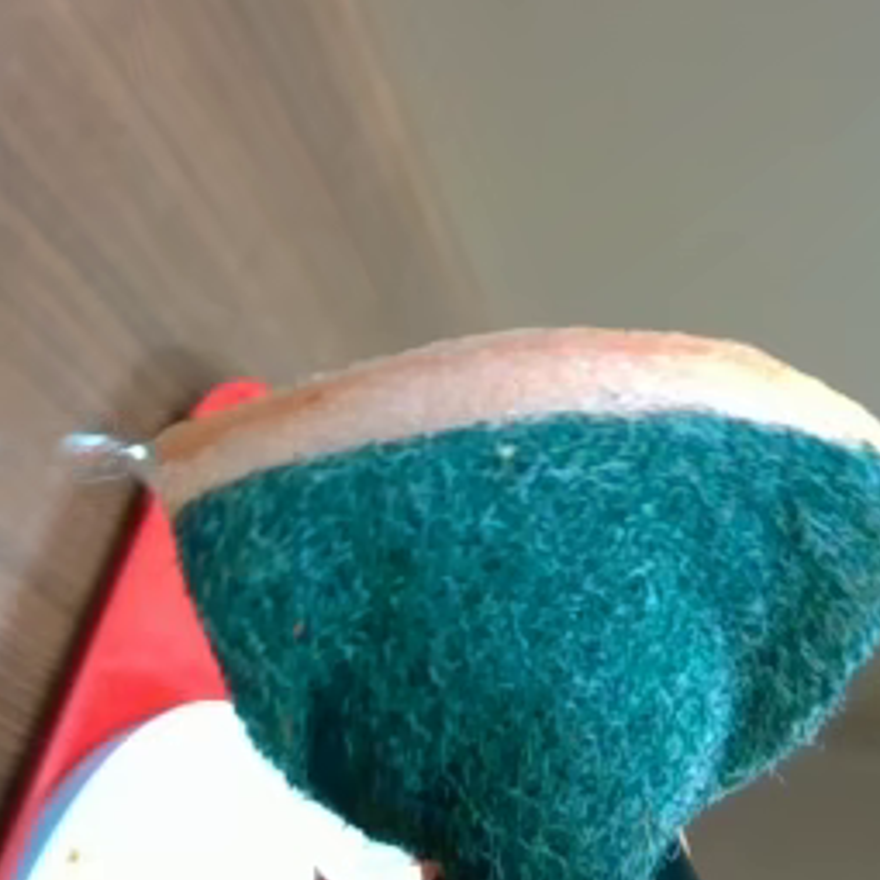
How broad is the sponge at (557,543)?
Best guess: 46 mm.
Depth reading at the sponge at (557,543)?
That's 75 mm.
